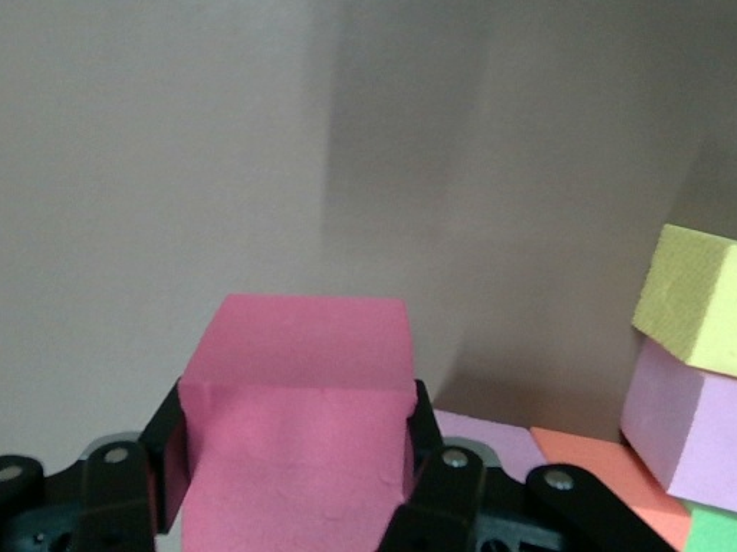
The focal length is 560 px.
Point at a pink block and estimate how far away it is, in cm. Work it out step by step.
Position in the image: (708, 430)
Opposite edges: (695, 500), (733, 378)
Span in the image = sqrt((733 - 695)^2 + (500 - 378)^2) = 128 px
Actual span ≈ 6.0 cm
Distance from the camera = focal length * actual span / span in the image = 560 * 6.0 / 128 = 26.2 cm
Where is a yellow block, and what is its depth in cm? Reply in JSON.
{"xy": [714, 299], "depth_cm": 24.9}
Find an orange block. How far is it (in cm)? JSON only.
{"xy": [612, 462], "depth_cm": 29.7}
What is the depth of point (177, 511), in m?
0.133
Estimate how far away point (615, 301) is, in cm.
30.7
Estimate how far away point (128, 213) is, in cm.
30.3
